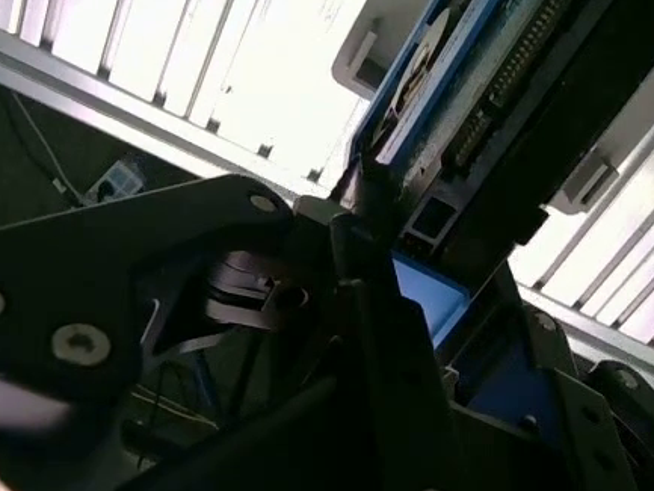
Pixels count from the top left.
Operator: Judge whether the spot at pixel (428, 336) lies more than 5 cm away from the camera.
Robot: Yes
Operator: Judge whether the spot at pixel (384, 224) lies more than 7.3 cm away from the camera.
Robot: Yes
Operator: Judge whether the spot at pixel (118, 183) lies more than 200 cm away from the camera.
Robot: No
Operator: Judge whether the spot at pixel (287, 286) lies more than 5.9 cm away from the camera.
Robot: Yes
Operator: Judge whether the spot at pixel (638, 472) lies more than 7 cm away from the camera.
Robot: Yes
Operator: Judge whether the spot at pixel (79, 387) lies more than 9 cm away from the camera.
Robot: No
